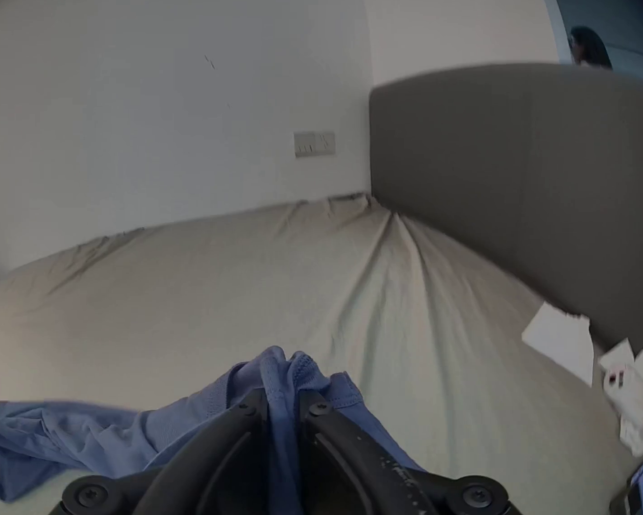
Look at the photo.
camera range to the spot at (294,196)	43 in
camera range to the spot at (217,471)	2 in
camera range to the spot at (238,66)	31 in
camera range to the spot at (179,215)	38 in
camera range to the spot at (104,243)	31 in
